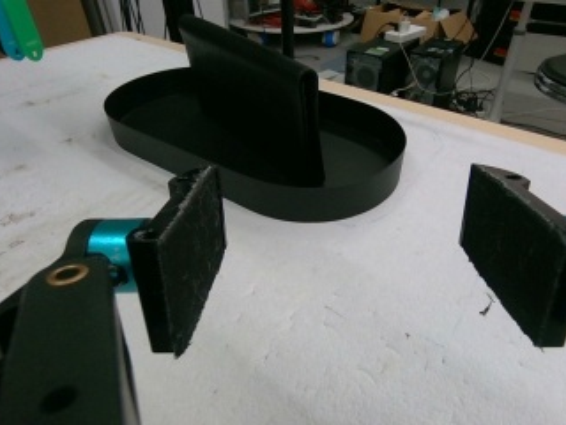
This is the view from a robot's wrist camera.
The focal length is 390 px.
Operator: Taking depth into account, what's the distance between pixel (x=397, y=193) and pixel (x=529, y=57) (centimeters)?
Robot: around 161.7cm
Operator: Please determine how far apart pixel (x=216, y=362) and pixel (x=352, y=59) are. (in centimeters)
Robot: around 160.6cm
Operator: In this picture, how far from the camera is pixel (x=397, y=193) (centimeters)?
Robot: around 28.9cm
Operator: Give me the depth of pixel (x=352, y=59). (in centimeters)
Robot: around 158.9cm
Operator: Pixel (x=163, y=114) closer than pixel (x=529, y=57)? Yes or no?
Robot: yes
